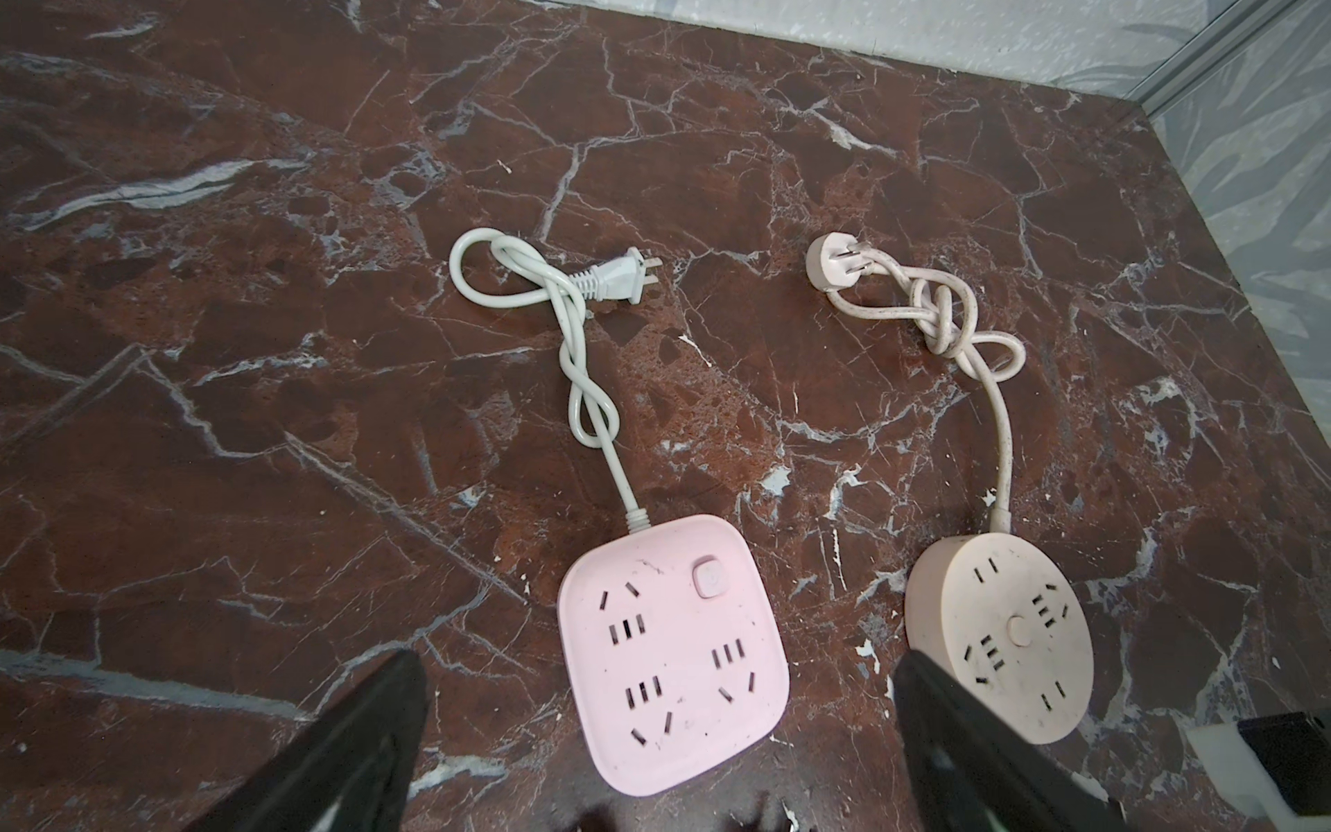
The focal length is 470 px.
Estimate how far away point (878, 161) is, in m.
0.400
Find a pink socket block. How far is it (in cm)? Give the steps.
Location: (667, 625)
Edge pixels: (572, 686), (774, 621)
Span in pixels = sqrt((774 - 572)^2 + (686 - 621)^2) = 212 px
True span: about 9.8 cm
Depth = focal length * true span / span in pixels = 470 * 9.8 / 212 = 21.7 cm
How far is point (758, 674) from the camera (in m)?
0.218
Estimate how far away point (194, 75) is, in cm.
27.7
